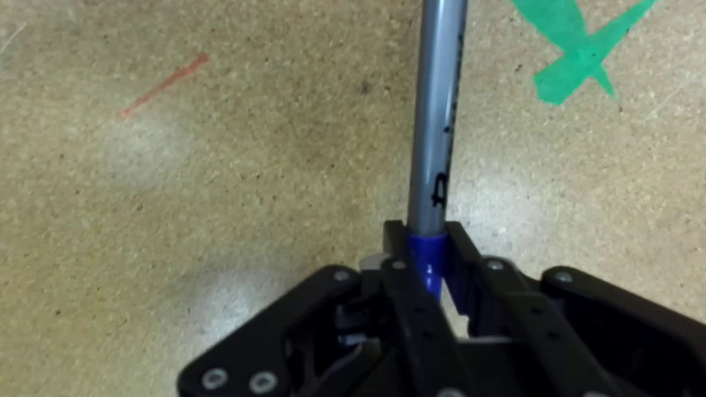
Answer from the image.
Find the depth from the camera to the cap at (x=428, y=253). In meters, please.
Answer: 0.157m
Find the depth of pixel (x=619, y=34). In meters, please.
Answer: 0.183m
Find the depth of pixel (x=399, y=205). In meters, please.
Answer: 0.210m
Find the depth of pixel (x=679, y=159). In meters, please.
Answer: 0.211m
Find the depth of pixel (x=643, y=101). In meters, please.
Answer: 0.197m
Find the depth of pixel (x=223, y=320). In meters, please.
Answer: 0.233m
